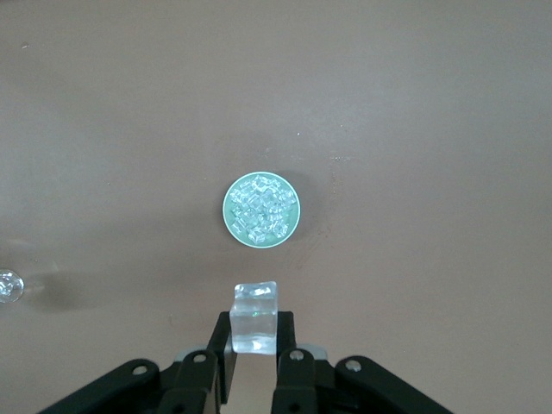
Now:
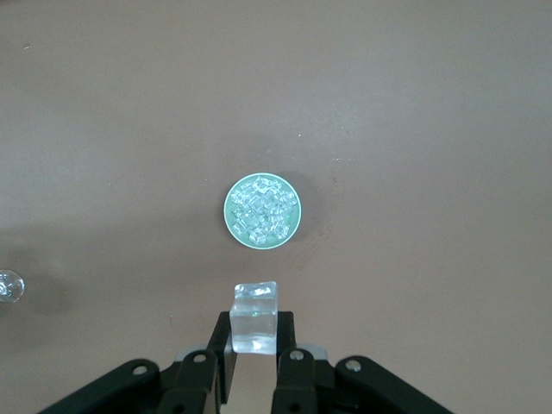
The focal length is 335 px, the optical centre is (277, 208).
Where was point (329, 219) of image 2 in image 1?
[328, 218]
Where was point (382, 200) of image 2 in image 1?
[381, 199]
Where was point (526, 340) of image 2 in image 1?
[525, 338]
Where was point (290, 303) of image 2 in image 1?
[290, 302]
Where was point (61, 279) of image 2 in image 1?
[60, 278]
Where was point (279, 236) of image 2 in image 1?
[279, 235]
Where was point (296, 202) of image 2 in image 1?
[295, 200]
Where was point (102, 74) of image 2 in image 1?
[100, 73]
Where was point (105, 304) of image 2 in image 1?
[105, 304]
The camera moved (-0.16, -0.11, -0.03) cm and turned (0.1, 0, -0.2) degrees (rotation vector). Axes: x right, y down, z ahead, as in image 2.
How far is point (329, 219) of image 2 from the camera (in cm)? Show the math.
Same point in image 1: (328, 218)
Lens distortion: small
Corrected for the turn = (328, 218) rotated by (-0.1, 0, 0.2) degrees = (328, 219)
Shift in x = 328 - 329 = -1 px, too small to triangulate
Estimated depth: about 63.3 cm
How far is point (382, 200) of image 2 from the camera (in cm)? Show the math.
Same point in image 1: (381, 199)
Lens distortion: small
Corrected for the turn = (381, 199) rotated by (-0.1, 0, 0.2) degrees = (381, 200)
Shift in x = 381 - 382 = -1 px, too small to triangulate
Estimated depth: about 62.6 cm
